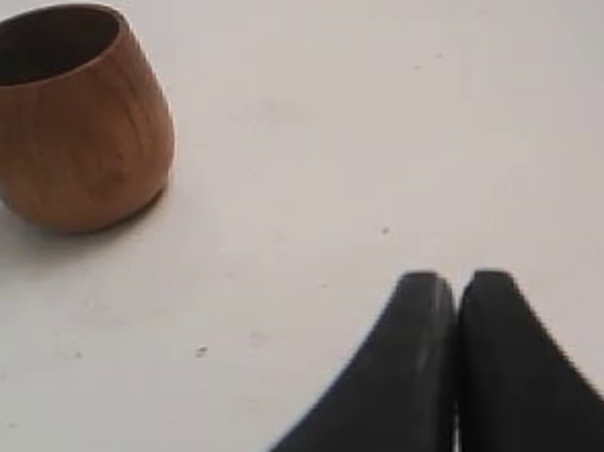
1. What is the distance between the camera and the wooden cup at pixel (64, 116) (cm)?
Approximately 40.3 cm.
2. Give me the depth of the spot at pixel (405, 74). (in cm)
49.4 cm or so.
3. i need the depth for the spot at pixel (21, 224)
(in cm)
Roughly 45.4 cm from the viewpoint.
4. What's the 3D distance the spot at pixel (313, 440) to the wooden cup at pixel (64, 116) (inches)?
I get 13.3 in.
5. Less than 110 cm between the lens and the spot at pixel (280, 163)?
yep
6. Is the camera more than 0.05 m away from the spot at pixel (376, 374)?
yep
